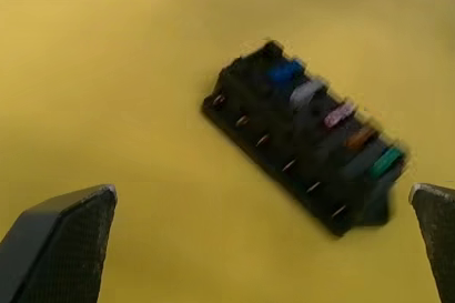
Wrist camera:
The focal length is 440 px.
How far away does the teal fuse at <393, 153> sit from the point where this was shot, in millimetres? I'd say 202 millimetres.
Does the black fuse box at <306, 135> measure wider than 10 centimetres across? Nope
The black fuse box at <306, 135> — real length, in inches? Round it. close to 4 inches
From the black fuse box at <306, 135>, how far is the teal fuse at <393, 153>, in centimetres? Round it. That's roughly 4 centimetres.
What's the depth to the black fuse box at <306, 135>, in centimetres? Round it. Roughly 20 centimetres.
